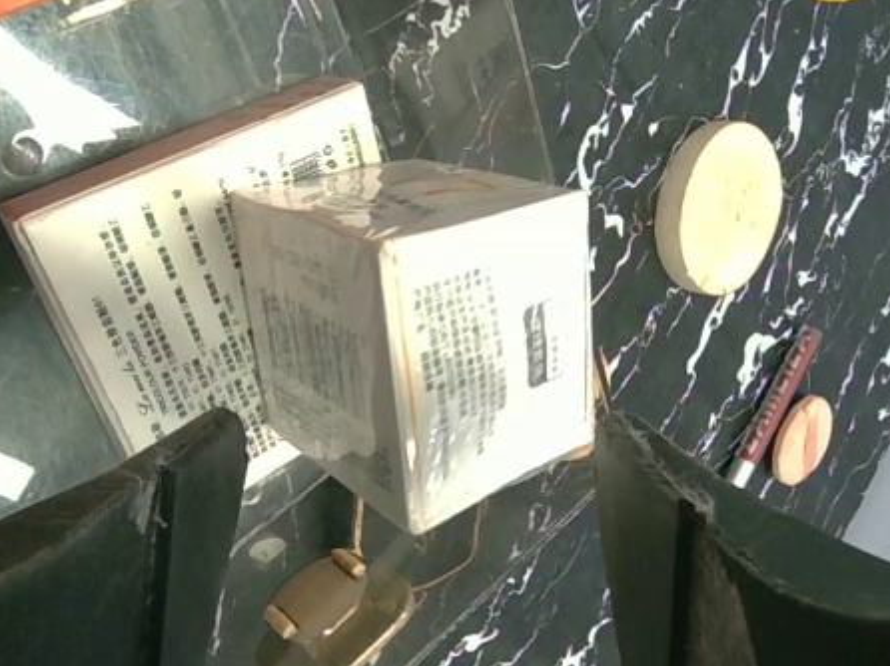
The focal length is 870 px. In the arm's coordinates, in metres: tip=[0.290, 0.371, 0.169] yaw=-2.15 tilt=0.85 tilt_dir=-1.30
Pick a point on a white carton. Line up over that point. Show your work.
White carton: at (430, 337)
Where the gripper would land: (233, 333)
Gap right in the image ≈ 0.010 m
Gap up in the image ≈ 0.012 m
Image right, in the arm's axes = (cos(yaw), sin(yaw)) = (cos(-2.15), sin(-2.15)) = (-0.547, -0.837)
Image up, in the arm's axes = (-sin(yaw), cos(yaw)) = (0.837, -0.547)
Move = gap right × image right + gap up × image up = 0.010 × (-0.547, -0.837) + 0.012 × (0.837, -0.547) = (0.005, -0.015) m
New position = tip + move = (0.290, 0.371) + (0.005, -0.015) = (0.295, 0.356) m
Distance to move = √(0.005² + (-0.015)²) = 0.016 m
Already lined up (within 0.02 m)? 0.016 < 0.02, so yes
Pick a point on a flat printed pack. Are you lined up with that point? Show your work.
Flat printed pack: at (144, 268)
Where the gripper would land: (233, 333)
Gap right in the image ≈ -0.019 m
Gap up in the image ≈ 0.018 m
Image right, in the arm's axes = (cos(yaw), sin(yaw)) = (cos(-2.15), sin(-2.15)) = (-0.547, -0.837)
Image up, in the arm's axes = (-sin(yaw), cos(yaw)) = (0.837, -0.547)
Move = gap right × image right + gap up × image up = -0.019 × (-0.547, -0.837) + 0.018 × (0.837, -0.547) = (0.025, 0.006) m
New position = tip + move = (0.290, 0.371) + (0.025, 0.006) = (0.315, 0.377) m
Distance to move = √(0.025² + 0.006²) = 0.026 m
Lined up (within 0.02 m)? 0.026 ≥ 0.02, so no
